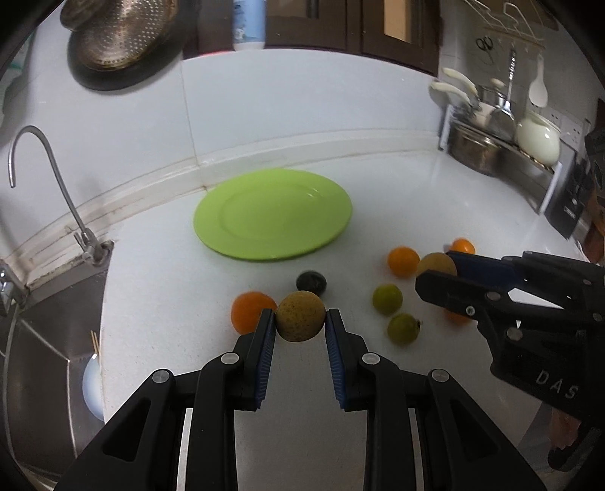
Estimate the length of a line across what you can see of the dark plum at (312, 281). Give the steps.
Actual size ≈ 2.8 cm
Edge pixels: (297, 277), (326, 286)
Size in the image = sqrt((326 - 297)^2 + (286 - 277)^2) = 30 px
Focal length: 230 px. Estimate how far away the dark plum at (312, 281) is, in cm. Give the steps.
Distance = focal length * actual size / size in the image = 230 * 2.8 / 30 = 21.5 cm
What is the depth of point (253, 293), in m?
0.185
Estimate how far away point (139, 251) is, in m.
0.276
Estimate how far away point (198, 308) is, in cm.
21.3
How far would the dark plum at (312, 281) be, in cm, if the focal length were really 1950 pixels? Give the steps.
Distance = focal length * actual size / size in the image = 1950 * 2.8 / 30 = 182.0 cm
